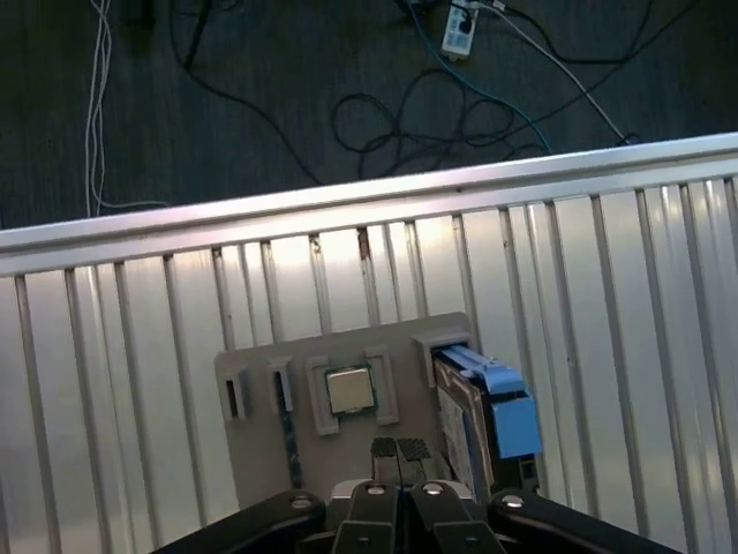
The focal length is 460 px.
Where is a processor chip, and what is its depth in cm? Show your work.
Location: (348, 391)
Edges: (346, 368), (353, 413)
Size in the image = √((353 − 346)² + (413 − 368)²) = 46 px
Real size ≈ 3.5 cm
Depth = focal length × real size ÷ size in the image = 460 × 3.5 ÷ 46 = 35.0 cm
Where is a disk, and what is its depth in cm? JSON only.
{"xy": [483, 413], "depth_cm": 22.0}
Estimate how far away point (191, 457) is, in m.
0.367
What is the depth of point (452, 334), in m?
0.349
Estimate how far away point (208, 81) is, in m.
1.213
